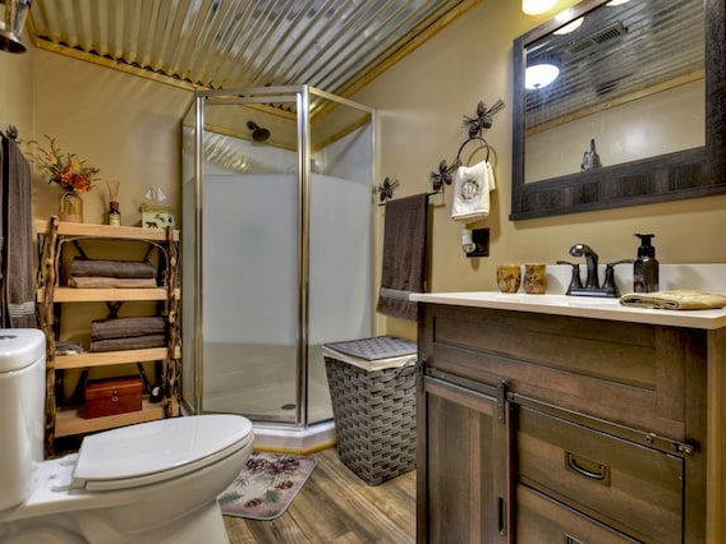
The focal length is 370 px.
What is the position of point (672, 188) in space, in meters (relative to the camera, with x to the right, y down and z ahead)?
(0.94, -0.25, 1.08)

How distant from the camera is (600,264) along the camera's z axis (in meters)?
1.24

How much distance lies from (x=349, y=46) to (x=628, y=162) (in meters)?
1.76

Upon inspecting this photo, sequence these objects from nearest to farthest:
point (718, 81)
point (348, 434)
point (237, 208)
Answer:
1. point (718, 81)
2. point (348, 434)
3. point (237, 208)

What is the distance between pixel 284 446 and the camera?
210 cm

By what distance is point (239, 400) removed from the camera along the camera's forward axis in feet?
7.91

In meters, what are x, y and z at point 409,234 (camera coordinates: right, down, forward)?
(0.27, -0.22, 2.08)

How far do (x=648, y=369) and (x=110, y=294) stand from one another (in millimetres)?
2443

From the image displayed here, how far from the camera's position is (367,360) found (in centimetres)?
171

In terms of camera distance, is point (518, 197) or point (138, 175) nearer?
point (518, 197)

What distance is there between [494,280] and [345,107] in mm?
1592

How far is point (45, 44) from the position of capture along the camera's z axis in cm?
226

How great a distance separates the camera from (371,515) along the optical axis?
5.04ft

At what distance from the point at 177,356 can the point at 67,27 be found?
2003 mm

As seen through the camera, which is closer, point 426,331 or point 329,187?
point 426,331

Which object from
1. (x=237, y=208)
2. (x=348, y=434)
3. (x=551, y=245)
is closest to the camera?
(x=551, y=245)

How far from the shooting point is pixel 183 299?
8.48 ft

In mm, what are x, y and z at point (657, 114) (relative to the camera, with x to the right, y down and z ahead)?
(932, -499, 1124)

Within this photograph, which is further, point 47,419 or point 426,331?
point 47,419

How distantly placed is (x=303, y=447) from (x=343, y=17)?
2.37 meters

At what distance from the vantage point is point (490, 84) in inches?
65.4

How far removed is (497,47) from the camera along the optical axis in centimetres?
162

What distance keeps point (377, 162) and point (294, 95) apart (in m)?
0.65
